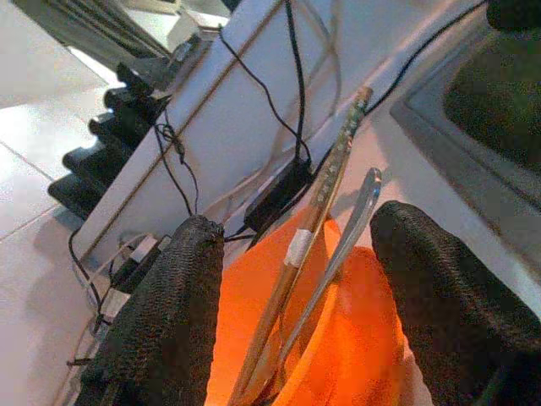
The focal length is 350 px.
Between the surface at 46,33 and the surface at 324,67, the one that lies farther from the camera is the surface at 46,33.
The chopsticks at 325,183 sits 20 cm from the camera.
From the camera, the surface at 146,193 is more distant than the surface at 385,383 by 46 cm.
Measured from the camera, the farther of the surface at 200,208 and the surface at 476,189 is the surface at 200,208.
